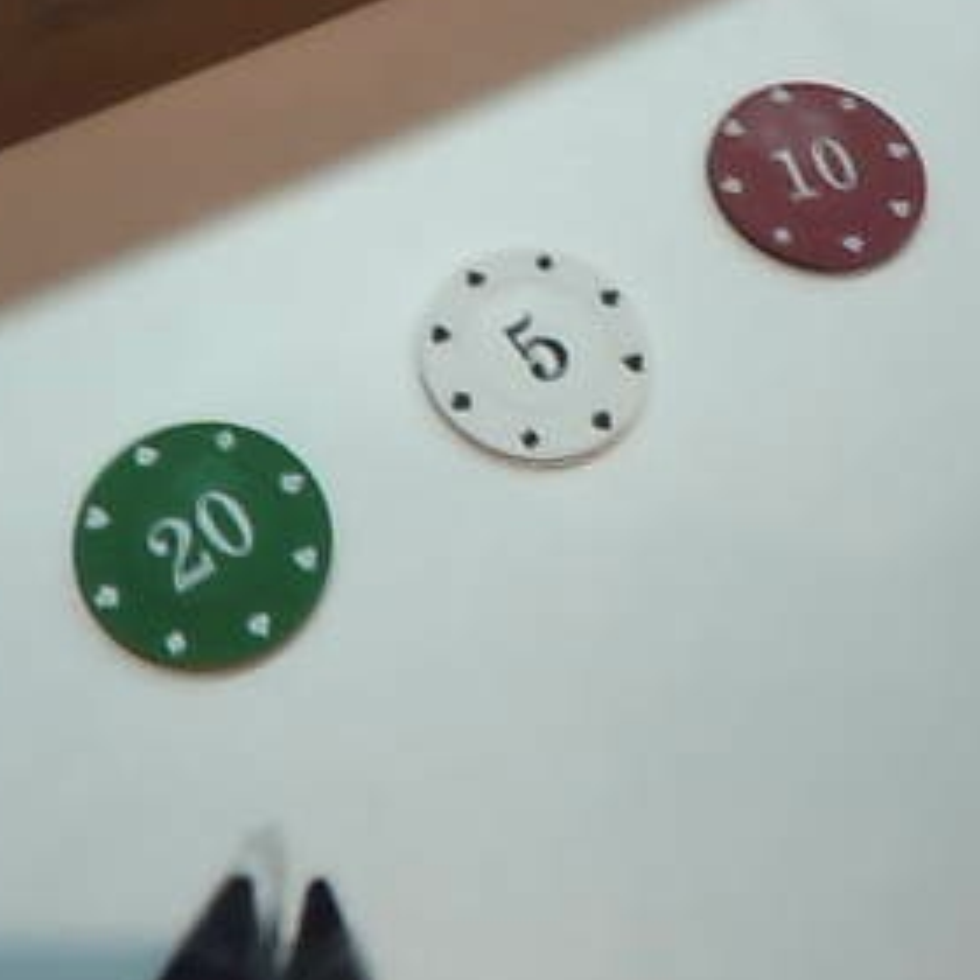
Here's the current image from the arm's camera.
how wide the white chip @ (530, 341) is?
Maybe 3.7 cm.

